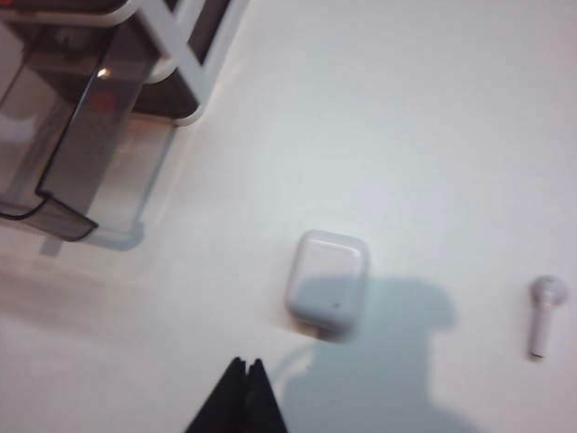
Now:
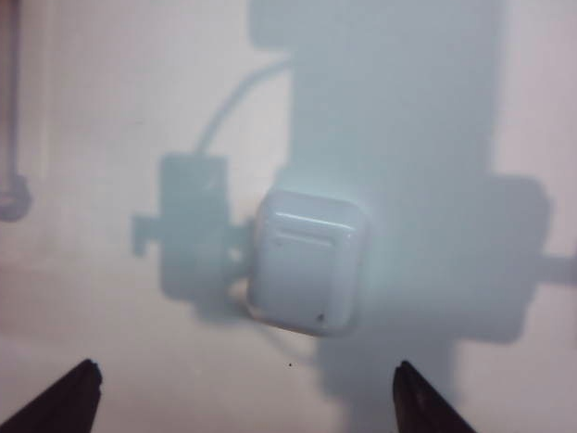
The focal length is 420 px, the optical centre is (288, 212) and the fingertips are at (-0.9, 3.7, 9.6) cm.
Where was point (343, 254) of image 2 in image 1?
[353, 263]
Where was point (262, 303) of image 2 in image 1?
[297, 294]
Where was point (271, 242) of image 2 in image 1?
[308, 253]
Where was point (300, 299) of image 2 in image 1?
[324, 292]
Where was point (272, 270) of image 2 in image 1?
[307, 270]
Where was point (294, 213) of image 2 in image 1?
[323, 240]
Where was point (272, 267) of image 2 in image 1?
[307, 268]
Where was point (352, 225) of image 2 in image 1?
[358, 251]
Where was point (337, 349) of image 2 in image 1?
[344, 352]
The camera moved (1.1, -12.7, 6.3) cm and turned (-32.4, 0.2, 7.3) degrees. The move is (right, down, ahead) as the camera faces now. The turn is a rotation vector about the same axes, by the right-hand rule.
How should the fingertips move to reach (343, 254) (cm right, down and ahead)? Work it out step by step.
In image 1: (353, 263)
Lens distortion: small
Corrected for the turn = (353, 263) rotated by (32.4, -0.2, -7.3) degrees = (348, 2)
Shift in y = 2 - 254 = -252 px
Pixels from centre = 2 - 212 = -210 px
Depth = (focal length * move down - pixels from centre * move ahead) / shift = (420 * (-12.7) - (-210) * 6.3) / (-252) = (-5334 - (-1323)) / (-252) = -4011 / (-252) = 15.9 cm
Right of the camera = (x - centre x) * depth / focal length = (343 - 288) * 15.9 / 420 = 2.1 cm
Down from the camera = (y - centre y) * depth / focal length = (254 - 212) * 15.9 / 420 = 1.6 cm
From the fingertips = (right, down, depth) - fingertips = (2.1, 1.6, 15.9) - (-0.9, 3.7, 9.6) = (3.0, -2.1, 6.3) cm
Between the fingers? no
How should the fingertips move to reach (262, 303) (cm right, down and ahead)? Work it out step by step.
In image 1: (297, 294)
Lens distortion: small
Corrected for the turn = (297, 294) rotated by (32.4, -0.2, -7.3) degrees = (291, 47)
Shift in y = 47 - 303 = -256 px
Pixels from centre = 47 - 212 = -165 px
Depth = (focal length * move down - pixels from centre * move ahead) / shift = (420 * (-12.7) - (-165) * 6.3) / (-256) = (-5334 - (-1039.5)) / (-256) = -4294.5 / (-256) = 16.8 cm
Right of the camera = (x - centre x) * depth / focal length = (262 - 288) * 16.8 / 420 = -1.0 cm
Down from the camera = (y - centre y) * depth / focal length = (303 - 212) * 16.8 / 420 = 3.6 cm
From the fingertips = (right, down, depth) - fingertips = (-1.0, 3.6, 16.8) - (-0.9, 3.7, 9.6) = (-0.1, -0.1, 7.2) cm
Between the fingers? no
